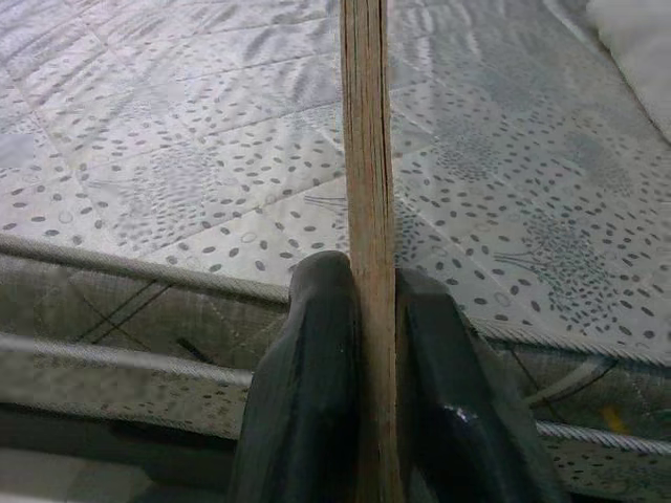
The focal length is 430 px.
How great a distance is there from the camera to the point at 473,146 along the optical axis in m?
0.414

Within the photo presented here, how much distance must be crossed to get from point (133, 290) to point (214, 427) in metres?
0.161

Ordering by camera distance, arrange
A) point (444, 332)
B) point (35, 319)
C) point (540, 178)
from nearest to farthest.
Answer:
1. point (444, 332)
2. point (35, 319)
3. point (540, 178)

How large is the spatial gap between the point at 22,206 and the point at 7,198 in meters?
0.015

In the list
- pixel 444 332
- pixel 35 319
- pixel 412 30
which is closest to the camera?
pixel 444 332

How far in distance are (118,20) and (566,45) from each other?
0.633m

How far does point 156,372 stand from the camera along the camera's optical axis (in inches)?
11.70

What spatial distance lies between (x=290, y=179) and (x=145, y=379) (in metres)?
0.186

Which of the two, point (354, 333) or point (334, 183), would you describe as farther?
point (334, 183)

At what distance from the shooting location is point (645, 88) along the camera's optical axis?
21.15 inches

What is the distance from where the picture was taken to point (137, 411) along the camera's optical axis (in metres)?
0.362

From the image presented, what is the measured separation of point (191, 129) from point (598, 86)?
0.528m

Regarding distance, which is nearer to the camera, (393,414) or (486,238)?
(393,414)

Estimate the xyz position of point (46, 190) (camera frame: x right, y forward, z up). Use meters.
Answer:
(-0.212, 0.306, 0.044)

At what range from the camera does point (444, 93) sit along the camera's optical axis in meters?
0.482

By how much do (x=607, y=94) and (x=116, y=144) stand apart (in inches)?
22.98

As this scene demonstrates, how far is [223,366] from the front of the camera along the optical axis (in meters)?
0.291

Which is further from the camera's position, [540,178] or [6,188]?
[540,178]

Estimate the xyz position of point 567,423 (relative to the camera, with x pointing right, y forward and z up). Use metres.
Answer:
(0.157, 0.294, -0.120)

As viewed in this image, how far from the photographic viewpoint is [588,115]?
0.506m

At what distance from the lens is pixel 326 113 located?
41.7cm

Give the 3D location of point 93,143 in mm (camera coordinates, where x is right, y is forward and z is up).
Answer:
(-201, 346, 88)

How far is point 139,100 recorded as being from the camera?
1.294 ft
